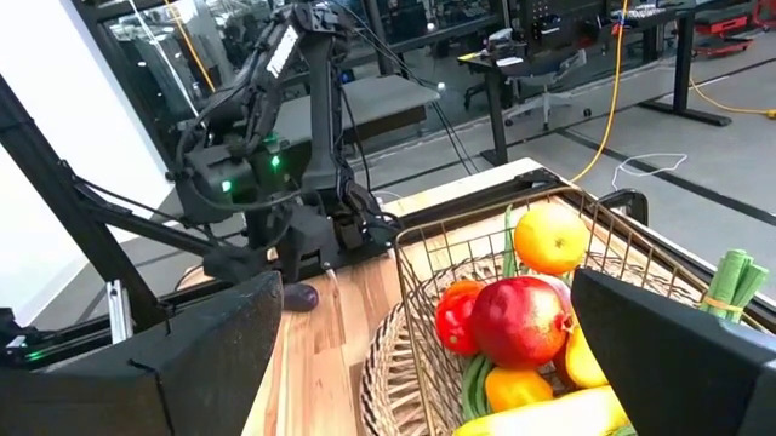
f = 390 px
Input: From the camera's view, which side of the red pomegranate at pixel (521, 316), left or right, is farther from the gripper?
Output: right
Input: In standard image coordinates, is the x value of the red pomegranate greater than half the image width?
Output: yes
